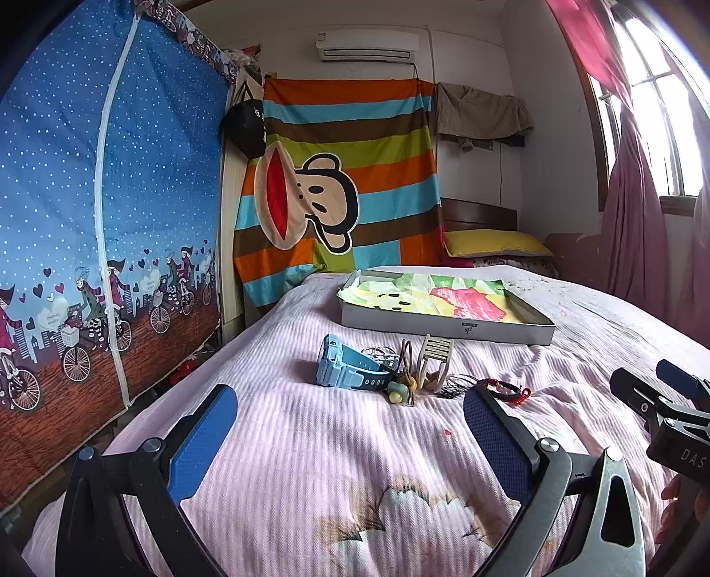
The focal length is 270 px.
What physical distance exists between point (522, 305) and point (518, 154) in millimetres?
1956

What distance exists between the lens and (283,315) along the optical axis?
15.82 inches

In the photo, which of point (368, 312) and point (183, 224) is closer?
point (368, 312)

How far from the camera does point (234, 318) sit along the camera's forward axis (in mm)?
1516

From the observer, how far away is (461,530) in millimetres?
104

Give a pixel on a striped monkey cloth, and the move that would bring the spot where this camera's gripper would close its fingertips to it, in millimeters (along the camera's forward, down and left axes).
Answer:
(337, 187), offset (1509, -824, 82)

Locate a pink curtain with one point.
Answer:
[635, 231]

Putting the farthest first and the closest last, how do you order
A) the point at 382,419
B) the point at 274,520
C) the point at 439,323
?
the point at 439,323 → the point at 382,419 → the point at 274,520

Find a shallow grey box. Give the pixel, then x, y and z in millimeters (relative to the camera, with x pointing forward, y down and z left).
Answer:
[448,329], at (362, 27, -136)

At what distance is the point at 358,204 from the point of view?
5.452 feet

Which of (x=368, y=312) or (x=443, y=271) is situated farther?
(x=443, y=271)

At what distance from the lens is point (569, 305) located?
0.463m

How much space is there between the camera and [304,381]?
24.1 cm

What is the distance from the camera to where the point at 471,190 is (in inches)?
67.76

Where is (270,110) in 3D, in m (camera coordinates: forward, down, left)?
(1.413, -1.333, 0.537)

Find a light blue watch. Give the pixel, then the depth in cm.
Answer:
[344,369], 23.1 cm

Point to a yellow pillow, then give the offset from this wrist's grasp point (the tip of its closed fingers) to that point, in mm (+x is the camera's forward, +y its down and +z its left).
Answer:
[493,243], offset (1207, -401, -789)

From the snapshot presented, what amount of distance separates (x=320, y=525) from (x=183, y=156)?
3.693ft

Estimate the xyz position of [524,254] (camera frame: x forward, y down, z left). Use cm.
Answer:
(128.3, -30.5, -97.1)

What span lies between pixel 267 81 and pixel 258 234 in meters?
1.211

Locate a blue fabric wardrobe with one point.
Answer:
[107,213]

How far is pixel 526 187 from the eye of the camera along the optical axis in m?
1.603

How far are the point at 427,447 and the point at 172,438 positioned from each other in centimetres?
16.1
